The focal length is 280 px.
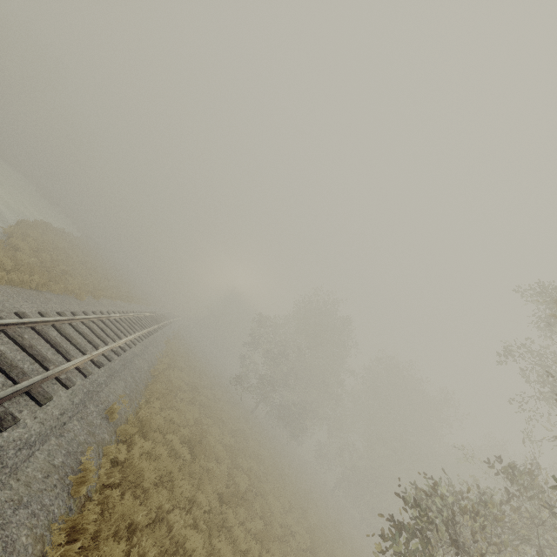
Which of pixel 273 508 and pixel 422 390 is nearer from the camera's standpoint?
pixel 273 508

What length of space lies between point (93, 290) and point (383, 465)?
34214 mm

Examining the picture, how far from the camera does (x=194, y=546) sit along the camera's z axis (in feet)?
19.9

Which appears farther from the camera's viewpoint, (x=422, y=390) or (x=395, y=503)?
(x=422, y=390)

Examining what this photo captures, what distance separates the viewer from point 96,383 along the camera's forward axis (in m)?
7.97

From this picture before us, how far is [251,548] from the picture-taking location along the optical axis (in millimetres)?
7770

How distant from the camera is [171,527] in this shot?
256 inches

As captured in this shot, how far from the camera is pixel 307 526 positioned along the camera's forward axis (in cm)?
1468

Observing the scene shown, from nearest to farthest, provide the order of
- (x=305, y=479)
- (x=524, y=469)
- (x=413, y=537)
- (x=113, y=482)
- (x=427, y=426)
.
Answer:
(x=113, y=482)
(x=413, y=537)
(x=524, y=469)
(x=305, y=479)
(x=427, y=426)

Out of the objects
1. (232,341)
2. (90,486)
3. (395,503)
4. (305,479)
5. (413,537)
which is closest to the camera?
(90,486)

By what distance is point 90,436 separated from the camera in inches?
241

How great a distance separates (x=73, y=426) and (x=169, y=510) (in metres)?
3.27

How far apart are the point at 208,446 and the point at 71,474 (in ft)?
25.7

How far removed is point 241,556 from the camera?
730 cm

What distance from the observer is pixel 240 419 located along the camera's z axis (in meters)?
24.0

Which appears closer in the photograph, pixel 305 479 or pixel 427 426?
pixel 305 479

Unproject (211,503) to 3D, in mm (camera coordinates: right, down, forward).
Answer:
(-2113, 7049, 8727)
